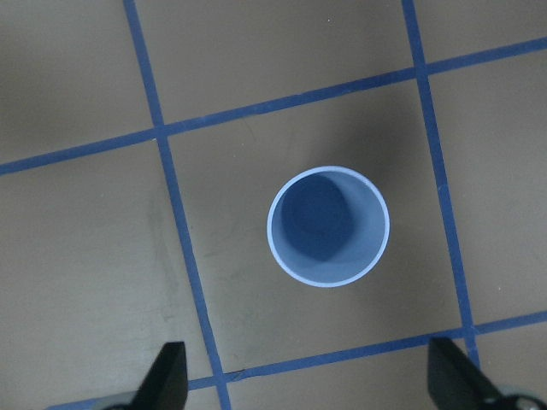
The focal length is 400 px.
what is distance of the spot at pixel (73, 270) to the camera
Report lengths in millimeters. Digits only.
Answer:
375
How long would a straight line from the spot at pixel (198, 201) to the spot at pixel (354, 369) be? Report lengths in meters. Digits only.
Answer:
0.214
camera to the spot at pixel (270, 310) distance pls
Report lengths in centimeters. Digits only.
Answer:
37.1
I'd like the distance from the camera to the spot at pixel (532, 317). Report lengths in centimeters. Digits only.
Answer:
36.2
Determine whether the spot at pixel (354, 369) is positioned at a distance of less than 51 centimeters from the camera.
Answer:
yes
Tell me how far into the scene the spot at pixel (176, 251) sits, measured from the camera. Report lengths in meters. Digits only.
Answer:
0.369
